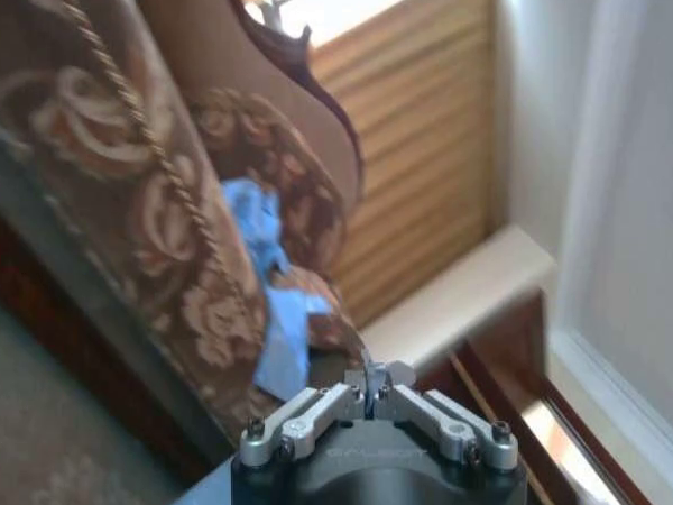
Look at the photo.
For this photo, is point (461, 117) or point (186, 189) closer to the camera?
point (186, 189)

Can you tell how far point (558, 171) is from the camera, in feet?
8.3

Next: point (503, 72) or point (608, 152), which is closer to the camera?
point (608, 152)

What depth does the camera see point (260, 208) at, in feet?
3.9

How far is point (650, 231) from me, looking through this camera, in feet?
7.2

